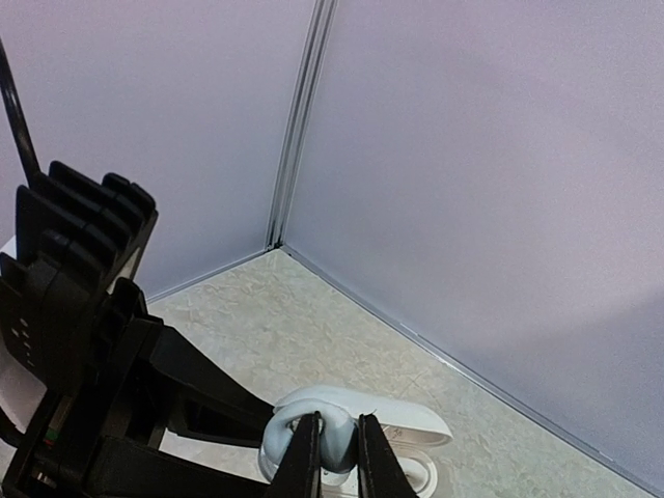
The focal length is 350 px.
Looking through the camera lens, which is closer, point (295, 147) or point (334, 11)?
point (334, 11)

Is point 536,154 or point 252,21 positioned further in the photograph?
point 252,21

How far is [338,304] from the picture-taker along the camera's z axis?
709mm

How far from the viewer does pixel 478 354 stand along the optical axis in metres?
0.624

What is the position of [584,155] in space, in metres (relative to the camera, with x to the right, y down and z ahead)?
(0.369, -0.136, 0.418)

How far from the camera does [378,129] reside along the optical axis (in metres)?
0.622

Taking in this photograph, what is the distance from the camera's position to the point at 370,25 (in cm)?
55.9

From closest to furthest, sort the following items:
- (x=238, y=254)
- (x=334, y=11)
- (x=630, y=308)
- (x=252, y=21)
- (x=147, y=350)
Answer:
(x=147, y=350) < (x=630, y=308) < (x=252, y=21) < (x=334, y=11) < (x=238, y=254)

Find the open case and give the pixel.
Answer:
[410,472]

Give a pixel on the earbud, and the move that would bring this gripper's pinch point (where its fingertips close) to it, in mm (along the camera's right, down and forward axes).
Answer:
(280, 436), offset (-17, 4, 2)

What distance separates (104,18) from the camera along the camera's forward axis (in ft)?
1.050

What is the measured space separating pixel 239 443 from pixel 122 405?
0.059m

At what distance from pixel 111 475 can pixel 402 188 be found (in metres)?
0.611

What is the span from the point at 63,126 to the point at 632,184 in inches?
31.27

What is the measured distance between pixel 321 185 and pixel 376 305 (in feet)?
0.917

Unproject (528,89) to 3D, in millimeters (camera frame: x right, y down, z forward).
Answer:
(294, -237, 441)

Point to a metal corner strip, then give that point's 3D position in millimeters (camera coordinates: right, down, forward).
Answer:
[296, 125], at (-79, -259, 716)

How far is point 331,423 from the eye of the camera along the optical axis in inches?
3.45

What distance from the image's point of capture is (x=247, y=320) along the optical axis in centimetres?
61.5

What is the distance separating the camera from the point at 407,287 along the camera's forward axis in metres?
0.685
